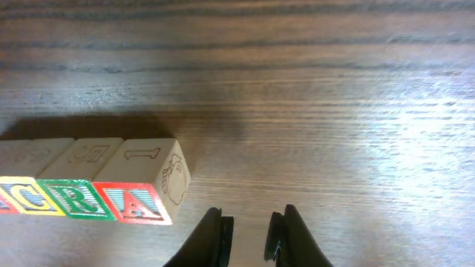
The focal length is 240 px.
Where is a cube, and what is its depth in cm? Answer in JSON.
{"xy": [30, 159], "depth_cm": 11.8}
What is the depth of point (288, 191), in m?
0.134
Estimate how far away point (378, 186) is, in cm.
12.1
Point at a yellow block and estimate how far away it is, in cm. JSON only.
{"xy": [25, 186], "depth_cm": 11.2}
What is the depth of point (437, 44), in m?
0.080
